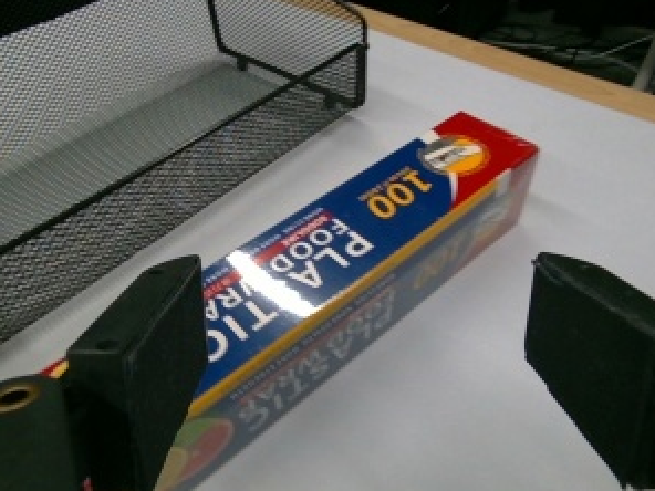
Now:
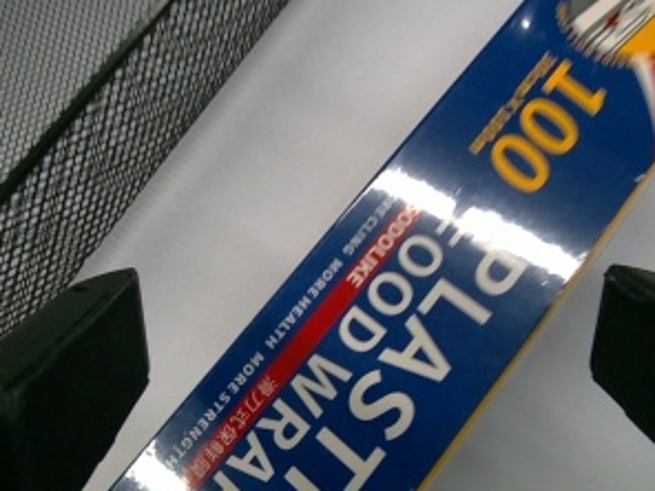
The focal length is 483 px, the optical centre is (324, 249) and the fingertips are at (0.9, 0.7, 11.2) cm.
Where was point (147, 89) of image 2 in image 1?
[198, 168]
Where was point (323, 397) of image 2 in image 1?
[254, 288]
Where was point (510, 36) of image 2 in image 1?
[390, 159]
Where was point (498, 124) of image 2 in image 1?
[375, 190]
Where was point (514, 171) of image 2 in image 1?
[378, 209]
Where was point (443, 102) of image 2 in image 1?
[350, 181]
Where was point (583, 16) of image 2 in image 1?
[429, 155]
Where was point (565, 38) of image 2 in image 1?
[418, 161]
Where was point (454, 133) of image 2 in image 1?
[352, 192]
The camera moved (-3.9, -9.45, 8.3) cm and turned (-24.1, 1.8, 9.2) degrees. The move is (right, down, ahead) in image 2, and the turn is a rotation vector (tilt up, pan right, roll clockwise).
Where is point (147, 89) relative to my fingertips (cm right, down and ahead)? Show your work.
In image 1: (198, 168)
Lens distortion: small
With the camera's turn undone = (198, 168) rotated by (24.1, -1.8, -9.2) degrees = (126, -44)
Shift in y = -44 - 89 = -133 px
Pixels from centre = -44 - 249 = -293 px
Depth = (focal length * move down - pixels from centre * move ahead) / shift = (483 * (-9.45) - (-293) * 8.3) / (-133) = (-4564.35 - (-2431.9)) / (-133) = -2132.45 / (-133) = 16.0 cm
Right of the camera = (x - centre x) * depth / focal length = (147 - 324) * 16.0 / 483 = -5.9 cm
Down from the camera = (y - centre y) * depth / focal length = (89 - 249) * 16.0 / 483 = -5.3 cm
Offset = (right, down, depth) - fingertips = (-5.9, -5.3, 16.0) - (0.9, 0.7, 11.2) = (-6.8, -6.0, 4.8) cm
Between the fingers? no
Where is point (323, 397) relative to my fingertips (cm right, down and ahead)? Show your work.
In image 1: (254, 288)
Lens distortion: small
With the camera's turn undone = (254, 288) rotated by (24.1, -1.8, -9.2) degrees = (225, 92)
Shift in y = 92 - 397 = -305 px
Pixels from centre = 92 - 249 = -157 px
Depth = (focal length * move down - pixels from centre * move ahead) / shift = (483 * (-9.45) - (-157) * 8.3) / (-305) = (-4564.35 - (-1303.1)) / (-305) = -3261.25 / (-305) = 10.7 cm
Right of the camera = (x - centre x) * depth / focal length = (323 - 324) * 10.7 / 483 = 0.0 cm
Down from the camera = (y - centre y) * depth / focal length = (397 - 249) * 10.7 / 483 = 3.3 cm
Offset = (right, down, depth) - fingertips = (0.0, 3.3, 10.7) - (0.9, 0.7, 11.2) = (-0.9, 2.6, -0.5) cm
Between the fingers? no
